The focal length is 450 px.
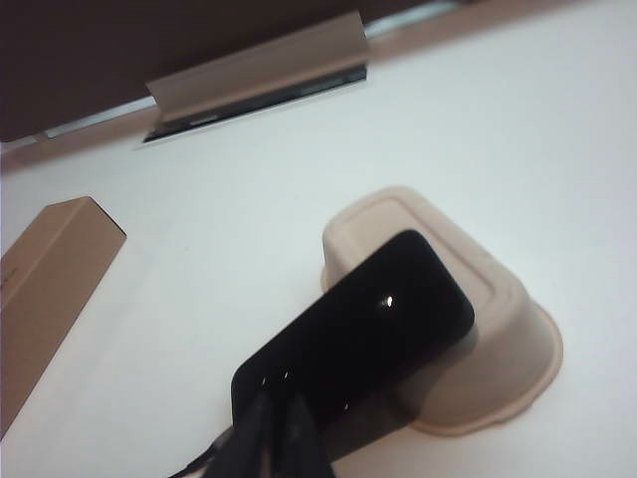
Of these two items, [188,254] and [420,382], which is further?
[188,254]

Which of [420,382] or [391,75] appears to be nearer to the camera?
[420,382]

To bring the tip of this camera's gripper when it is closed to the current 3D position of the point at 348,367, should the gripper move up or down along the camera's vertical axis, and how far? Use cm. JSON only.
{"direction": "down", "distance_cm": 3.4}

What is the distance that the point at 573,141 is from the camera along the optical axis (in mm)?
386

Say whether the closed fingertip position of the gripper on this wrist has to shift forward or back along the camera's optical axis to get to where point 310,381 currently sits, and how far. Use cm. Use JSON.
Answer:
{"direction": "forward", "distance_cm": 16.6}

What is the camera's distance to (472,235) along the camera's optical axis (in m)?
0.352

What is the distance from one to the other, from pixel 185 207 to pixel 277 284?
20.9cm

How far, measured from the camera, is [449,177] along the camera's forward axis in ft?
1.344

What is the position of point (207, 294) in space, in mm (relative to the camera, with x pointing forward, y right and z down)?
(415, -107, 52)

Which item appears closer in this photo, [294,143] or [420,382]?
[420,382]

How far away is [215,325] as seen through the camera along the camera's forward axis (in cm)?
38.4

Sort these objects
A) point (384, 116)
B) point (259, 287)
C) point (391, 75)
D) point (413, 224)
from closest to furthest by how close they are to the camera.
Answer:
point (413, 224) < point (259, 287) < point (384, 116) < point (391, 75)

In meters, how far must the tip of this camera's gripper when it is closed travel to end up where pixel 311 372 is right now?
0.174

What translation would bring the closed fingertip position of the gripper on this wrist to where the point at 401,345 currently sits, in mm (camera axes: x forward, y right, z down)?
(137, 49, 18)

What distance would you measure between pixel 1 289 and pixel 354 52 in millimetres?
540

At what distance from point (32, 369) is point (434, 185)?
0.399 m

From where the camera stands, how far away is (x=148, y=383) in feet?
1.189

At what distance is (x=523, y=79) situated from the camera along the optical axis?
478mm

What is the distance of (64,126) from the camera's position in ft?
3.015

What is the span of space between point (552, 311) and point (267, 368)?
185 millimetres

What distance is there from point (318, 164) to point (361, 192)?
0.086 metres

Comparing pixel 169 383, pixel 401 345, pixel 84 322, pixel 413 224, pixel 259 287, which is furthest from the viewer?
pixel 84 322

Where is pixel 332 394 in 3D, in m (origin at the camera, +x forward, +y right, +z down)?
(0.246, 0.005, 0.085)

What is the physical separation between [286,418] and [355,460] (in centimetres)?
4.8

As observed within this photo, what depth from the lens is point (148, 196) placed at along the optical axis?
0.595 metres

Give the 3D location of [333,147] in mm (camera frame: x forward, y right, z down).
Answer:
(517, 11, -103)

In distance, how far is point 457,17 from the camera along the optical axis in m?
0.646
